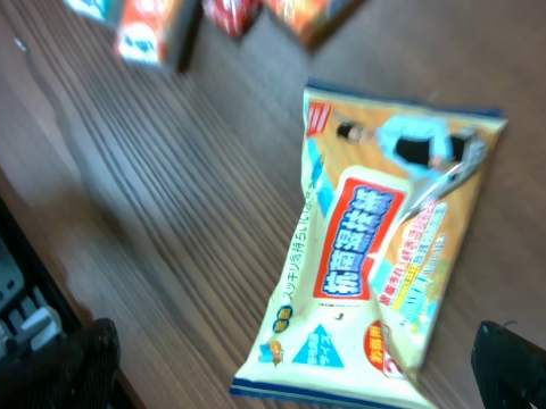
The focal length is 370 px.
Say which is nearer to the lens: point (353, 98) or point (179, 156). point (353, 98)
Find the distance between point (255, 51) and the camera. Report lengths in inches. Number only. 11.9
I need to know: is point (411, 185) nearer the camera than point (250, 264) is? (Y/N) Y
